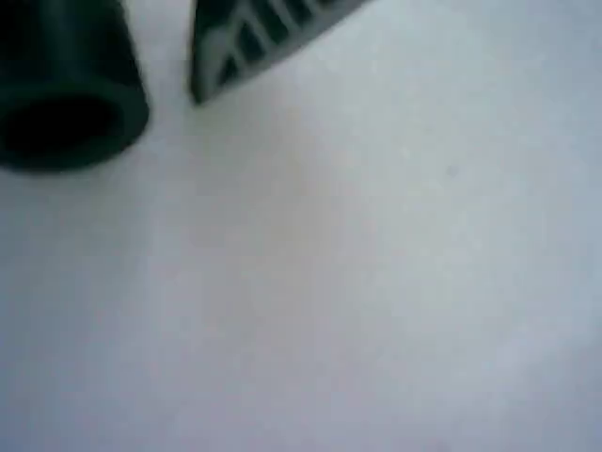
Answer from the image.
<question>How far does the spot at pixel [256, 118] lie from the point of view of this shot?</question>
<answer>12 cm.</answer>
